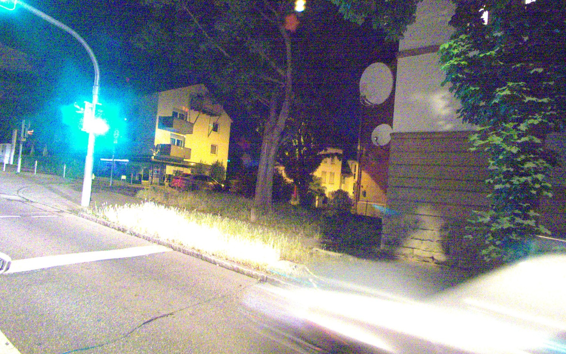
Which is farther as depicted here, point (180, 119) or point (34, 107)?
point (180, 119)

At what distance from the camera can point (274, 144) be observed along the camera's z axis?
12.0m

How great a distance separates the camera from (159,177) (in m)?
31.0

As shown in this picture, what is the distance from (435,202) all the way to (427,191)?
11.4 inches

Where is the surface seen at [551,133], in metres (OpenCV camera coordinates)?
(3.69, -0.68, 4.02)

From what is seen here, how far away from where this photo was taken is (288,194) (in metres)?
22.5

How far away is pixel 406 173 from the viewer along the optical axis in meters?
7.13

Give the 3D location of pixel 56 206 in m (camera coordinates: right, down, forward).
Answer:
(-6.92, 0.62, 8.84)

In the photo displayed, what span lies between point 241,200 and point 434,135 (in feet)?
30.5

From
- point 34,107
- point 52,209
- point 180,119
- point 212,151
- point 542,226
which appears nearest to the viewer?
point 542,226

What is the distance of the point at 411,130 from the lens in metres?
7.17

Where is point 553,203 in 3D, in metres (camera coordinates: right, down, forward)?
(5.21, 0.36, 5.63)

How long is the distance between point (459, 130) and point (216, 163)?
93.5 feet

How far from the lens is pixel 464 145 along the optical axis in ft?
21.5

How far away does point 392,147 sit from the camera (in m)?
7.31

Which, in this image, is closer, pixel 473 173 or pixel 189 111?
pixel 473 173

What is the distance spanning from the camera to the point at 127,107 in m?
32.0

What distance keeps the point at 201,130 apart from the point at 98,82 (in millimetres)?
25356

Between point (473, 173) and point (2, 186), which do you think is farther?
point (2, 186)

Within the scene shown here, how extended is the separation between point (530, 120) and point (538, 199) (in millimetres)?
996

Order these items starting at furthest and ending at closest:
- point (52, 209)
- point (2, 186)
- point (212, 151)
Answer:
1. point (212, 151)
2. point (2, 186)
3. point (52, 209)

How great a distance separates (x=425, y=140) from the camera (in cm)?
694

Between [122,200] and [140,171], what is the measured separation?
2072 centimetres
